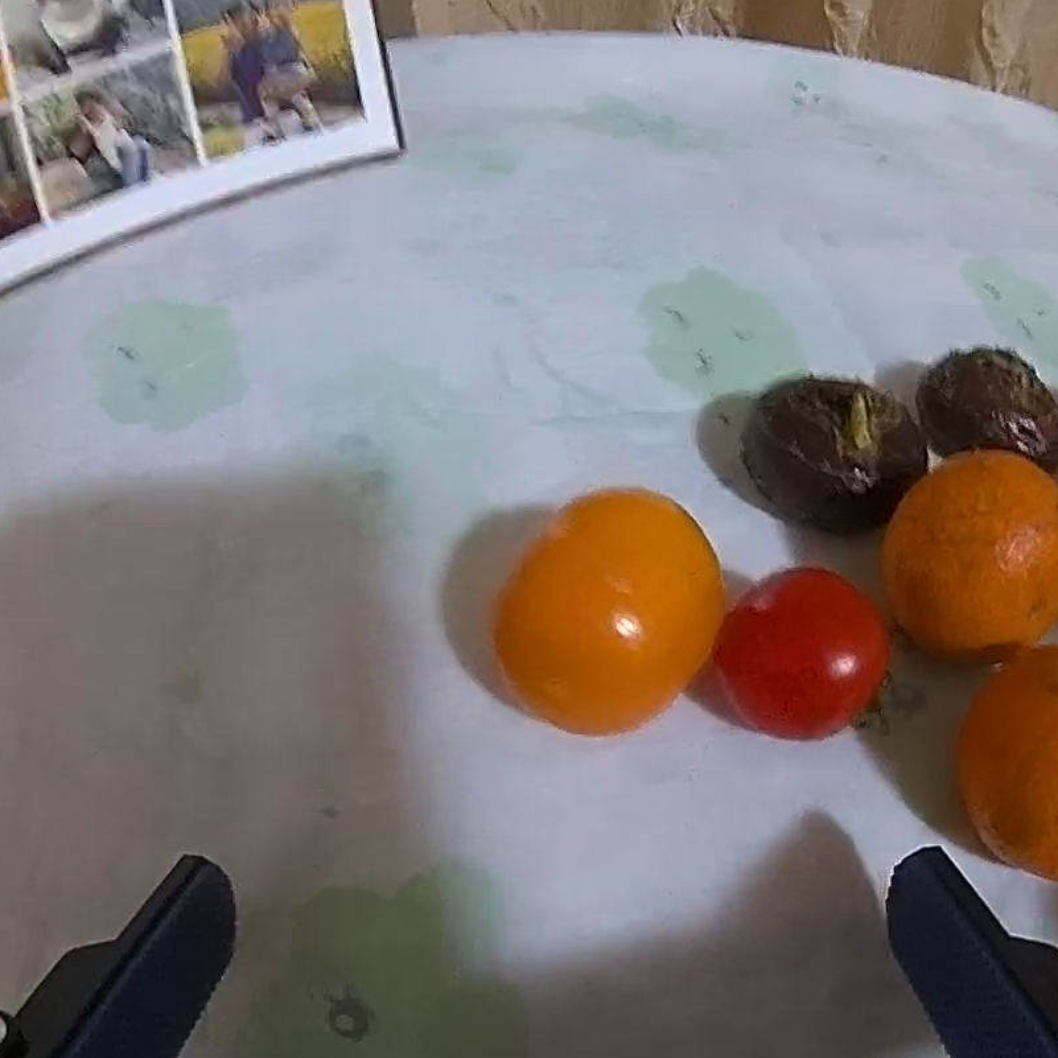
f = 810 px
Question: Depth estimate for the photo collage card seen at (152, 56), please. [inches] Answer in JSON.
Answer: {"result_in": 8.6}

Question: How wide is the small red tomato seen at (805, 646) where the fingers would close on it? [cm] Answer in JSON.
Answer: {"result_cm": 2.8}

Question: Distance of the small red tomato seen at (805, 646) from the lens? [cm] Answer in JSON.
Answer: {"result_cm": 12.0}

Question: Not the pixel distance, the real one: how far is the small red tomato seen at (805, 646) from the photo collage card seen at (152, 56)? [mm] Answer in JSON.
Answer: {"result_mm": 302}

